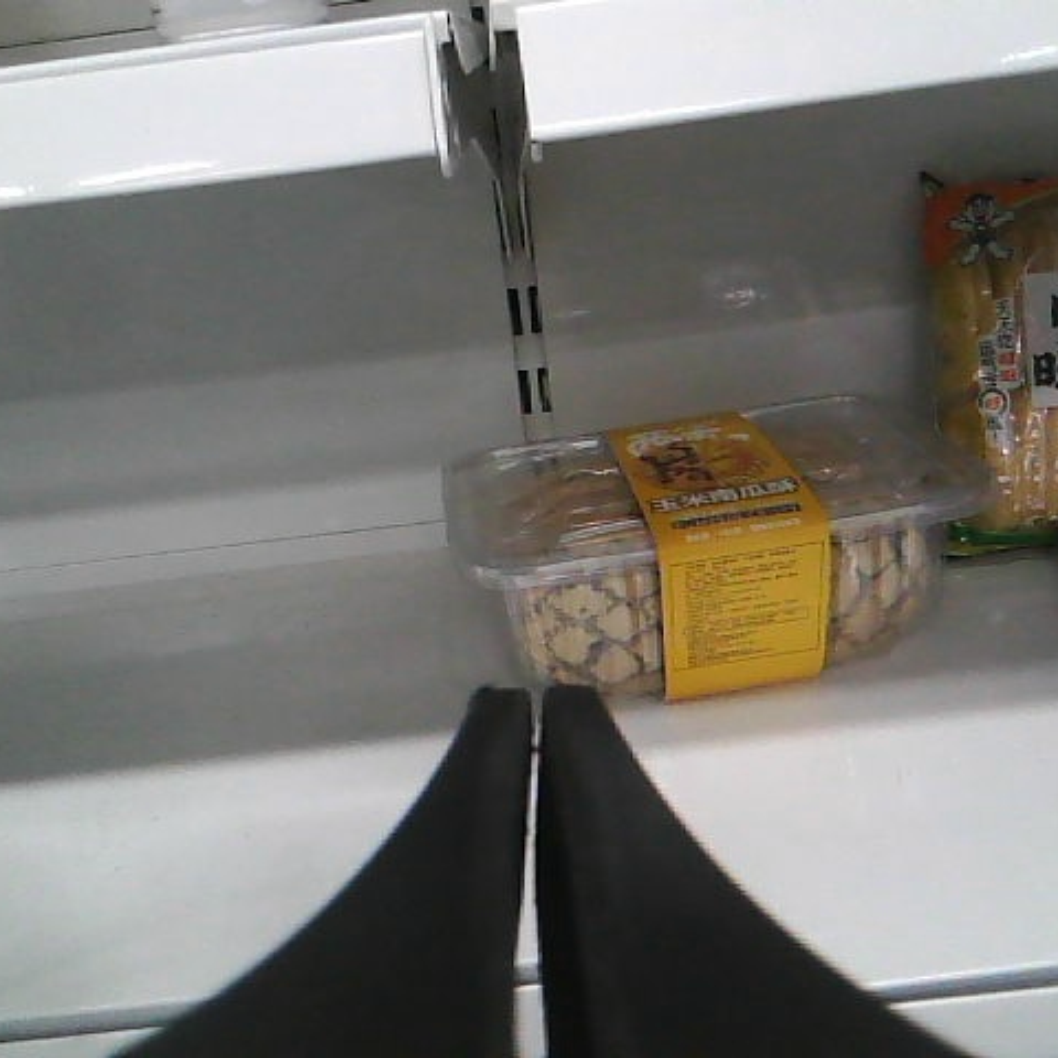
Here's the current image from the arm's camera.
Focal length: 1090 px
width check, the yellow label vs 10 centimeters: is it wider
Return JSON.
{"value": false}
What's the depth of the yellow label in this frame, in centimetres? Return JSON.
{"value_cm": 45.5}
